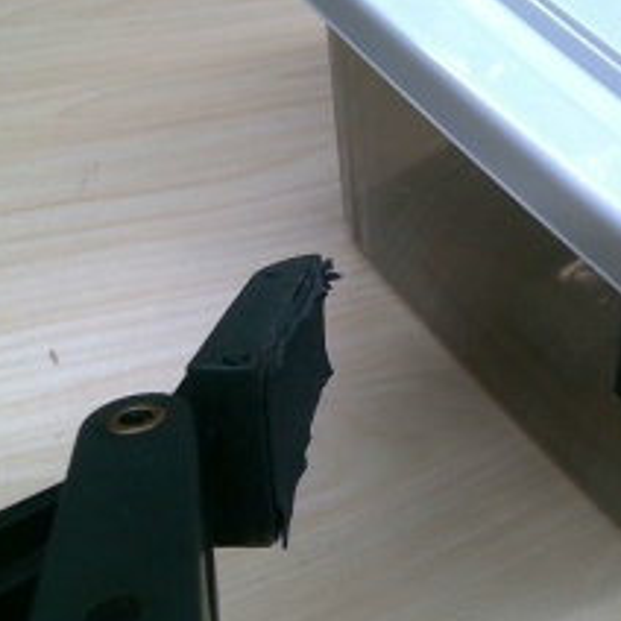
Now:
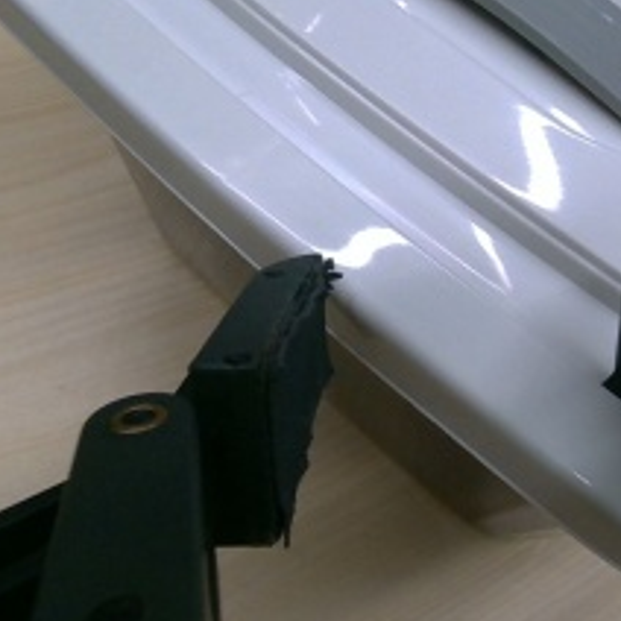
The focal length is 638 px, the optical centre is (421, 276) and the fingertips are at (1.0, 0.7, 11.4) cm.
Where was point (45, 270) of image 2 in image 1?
[243, 263]
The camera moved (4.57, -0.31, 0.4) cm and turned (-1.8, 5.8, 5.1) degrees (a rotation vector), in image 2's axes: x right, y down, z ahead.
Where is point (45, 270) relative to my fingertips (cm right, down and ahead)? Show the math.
Match in image 1: (243, 263)
Lens distortion: small
Without the rotation = (243, 263) rotated by (1.8, -5.8, -5.1) degrees = (170, 262)
Shift in x = 170 - 45 = 125 px
Pixels from centre = 170 - 421 = -251 px
Depth = (focal length * move right - pixels from centre * move ahead) / shift = (638 * 4.57 - (-251) * 0.4) / 125 = (2915.66 - (-100.4)) / 125 = 3016.06 / 125 = 24.1 cm
Right of the camera = (x - centre x) * depth / focal length = (45 - 421) * 24.1 / 638 = -14.2 cm
Down from the camera = (y - centre y) * depth / focal length = (270 - 276) * 24.1 / 638 = -0.2 cm
From the fingertips = (right, down, depth) - fingertips = (-14.2, -0.2, 24.1) - (1.0, 0.7, 11.4) = (-15.2, -0.9, 12.7) cm
Would closing now pinch that exact spot? no
